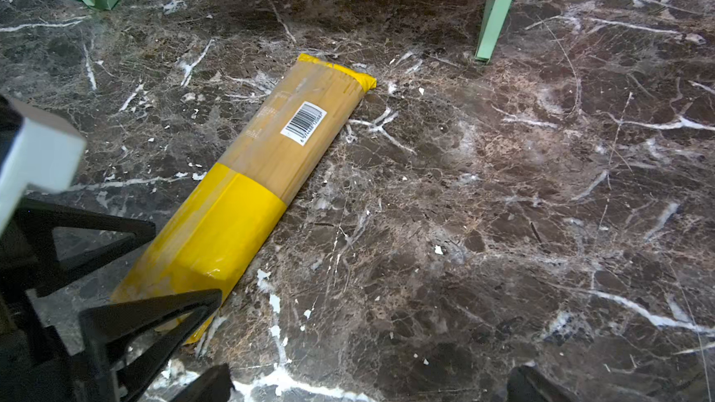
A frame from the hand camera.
Distance from the claw tips to the shelf leg near (496, 12) is estimated at 11.0 in.
